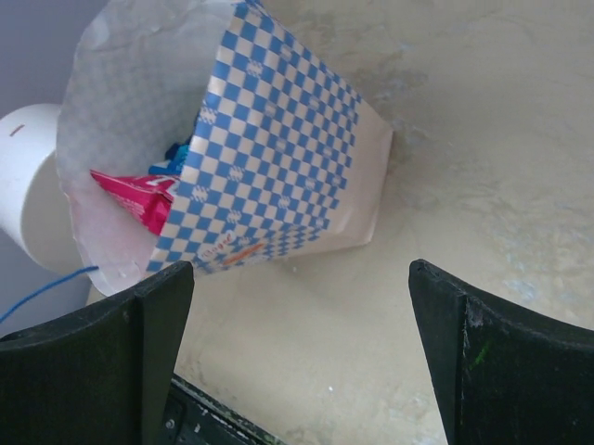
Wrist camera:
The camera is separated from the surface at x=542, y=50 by 15.8 in.
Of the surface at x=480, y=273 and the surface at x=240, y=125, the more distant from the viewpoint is the surface at x=480, y=273.
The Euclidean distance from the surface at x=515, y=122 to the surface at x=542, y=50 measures 3.4 in.
